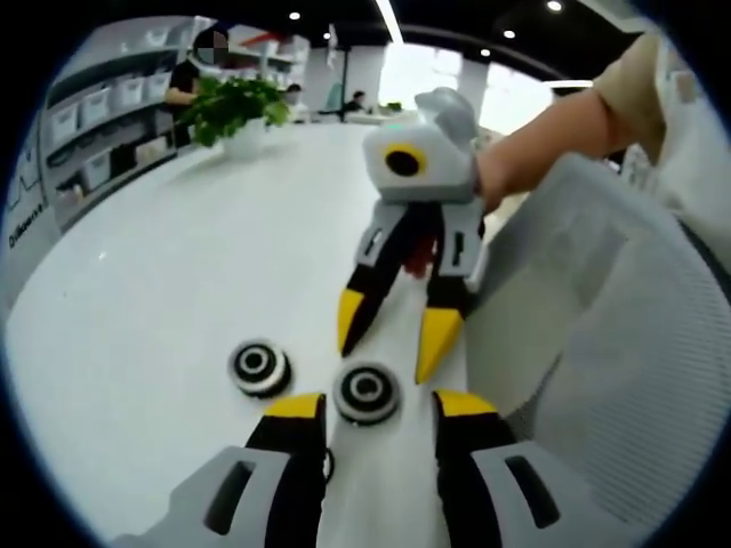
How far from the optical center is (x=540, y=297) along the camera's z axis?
17.8 cm

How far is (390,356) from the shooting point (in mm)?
179

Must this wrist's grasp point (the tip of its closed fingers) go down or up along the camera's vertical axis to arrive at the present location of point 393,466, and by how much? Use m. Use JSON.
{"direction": "down", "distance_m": 0.055}

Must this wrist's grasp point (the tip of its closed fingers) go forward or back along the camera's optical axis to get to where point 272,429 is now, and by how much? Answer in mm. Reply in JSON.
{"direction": "back", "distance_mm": 44}

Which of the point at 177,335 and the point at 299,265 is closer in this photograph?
the point at 177,335

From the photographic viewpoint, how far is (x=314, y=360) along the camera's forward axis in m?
0.170

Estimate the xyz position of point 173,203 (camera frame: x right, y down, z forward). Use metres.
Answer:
(-0.426, -0.163, 0.363)

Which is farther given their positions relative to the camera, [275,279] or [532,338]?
[275,279]

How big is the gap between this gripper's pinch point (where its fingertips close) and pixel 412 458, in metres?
0.057

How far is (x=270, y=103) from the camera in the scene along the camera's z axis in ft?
1.663

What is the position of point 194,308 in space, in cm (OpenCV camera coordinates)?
(-17.3, 2.7, 18.7)

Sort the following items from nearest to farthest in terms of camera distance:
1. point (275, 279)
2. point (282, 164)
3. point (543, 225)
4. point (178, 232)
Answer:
point (543, 225) < point (275, 279) < point (178, 232) < point (282, 164)

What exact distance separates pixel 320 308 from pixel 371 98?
468.2cm

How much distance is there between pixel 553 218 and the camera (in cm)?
17.5

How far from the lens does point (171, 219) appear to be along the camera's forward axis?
31.3cm

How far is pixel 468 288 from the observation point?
0.145m

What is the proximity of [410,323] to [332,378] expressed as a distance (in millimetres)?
82

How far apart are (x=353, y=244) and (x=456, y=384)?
0.192 metres

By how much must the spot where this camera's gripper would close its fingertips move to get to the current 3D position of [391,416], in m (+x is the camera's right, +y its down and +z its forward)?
(0.007, 0.029, 0.025)

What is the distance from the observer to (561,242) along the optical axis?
167 mm

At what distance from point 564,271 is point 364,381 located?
182 millimetres

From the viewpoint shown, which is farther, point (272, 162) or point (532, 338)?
point (272, 162)

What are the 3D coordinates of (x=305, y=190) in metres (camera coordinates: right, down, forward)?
(-0.126, -0.166, 0.410)

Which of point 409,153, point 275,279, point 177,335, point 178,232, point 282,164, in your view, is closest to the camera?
point 409,153

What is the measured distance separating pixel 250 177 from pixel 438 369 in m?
0.531

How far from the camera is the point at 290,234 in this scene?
29.3 centimetres

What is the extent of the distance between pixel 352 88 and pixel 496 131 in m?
2.835
